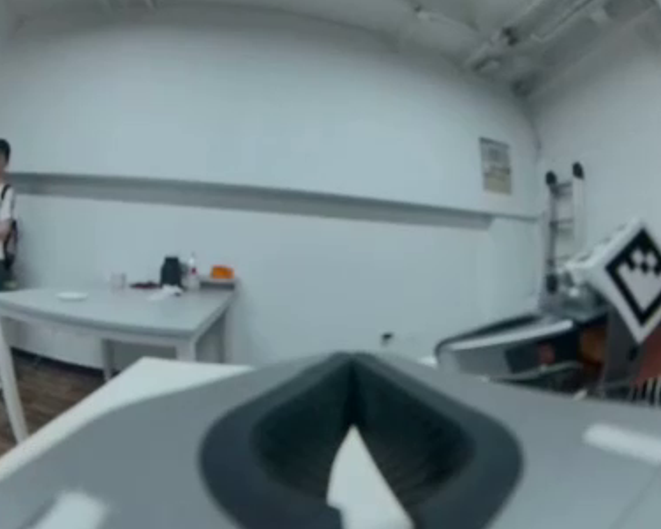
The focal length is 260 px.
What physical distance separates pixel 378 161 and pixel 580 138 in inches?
85.15

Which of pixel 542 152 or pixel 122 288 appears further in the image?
pixel 542 152

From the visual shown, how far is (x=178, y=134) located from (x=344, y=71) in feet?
4.591

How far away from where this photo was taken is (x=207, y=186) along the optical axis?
176.2 centimetres

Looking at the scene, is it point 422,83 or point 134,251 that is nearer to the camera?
point 134,251

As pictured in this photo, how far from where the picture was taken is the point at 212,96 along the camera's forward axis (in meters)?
1.636

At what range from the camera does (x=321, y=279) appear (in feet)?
6.572

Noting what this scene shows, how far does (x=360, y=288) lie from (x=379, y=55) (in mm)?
2055

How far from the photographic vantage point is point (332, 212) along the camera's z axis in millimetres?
1997

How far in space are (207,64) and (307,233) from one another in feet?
5.080

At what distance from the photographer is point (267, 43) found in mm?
1682

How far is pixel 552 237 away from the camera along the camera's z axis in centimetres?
223.1

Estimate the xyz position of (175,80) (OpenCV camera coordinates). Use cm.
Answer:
(-120.3, -133.3, 156.2)

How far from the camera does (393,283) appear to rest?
6.983ft

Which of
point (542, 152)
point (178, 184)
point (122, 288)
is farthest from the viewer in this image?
point (542, 152)

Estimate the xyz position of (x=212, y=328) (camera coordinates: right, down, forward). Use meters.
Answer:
(-0.832, 0.469, 1.830)

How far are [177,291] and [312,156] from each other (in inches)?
50.34

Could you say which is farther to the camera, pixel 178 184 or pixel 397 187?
pixel 397 187

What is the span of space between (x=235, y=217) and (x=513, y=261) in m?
2.654

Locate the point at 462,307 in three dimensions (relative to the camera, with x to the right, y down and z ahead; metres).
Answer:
(1.202, 0.424, 2.294)

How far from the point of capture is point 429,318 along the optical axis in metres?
2.220

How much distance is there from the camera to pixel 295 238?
6.403 ft

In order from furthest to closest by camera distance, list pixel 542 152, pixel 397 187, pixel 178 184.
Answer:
pixel 542 152
pixel 397 187
pixel 178 184
